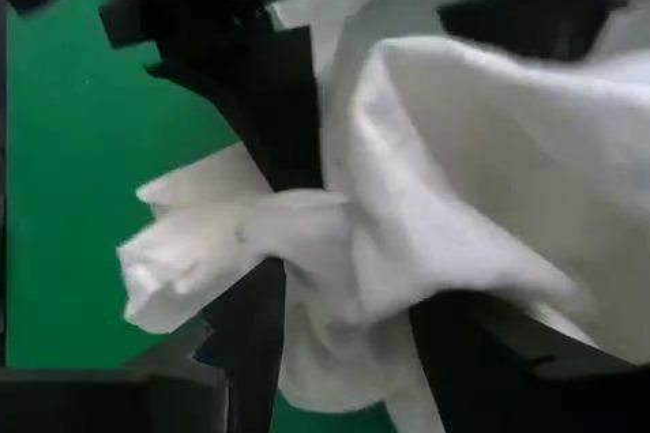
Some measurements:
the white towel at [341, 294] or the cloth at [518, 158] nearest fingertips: the white towel
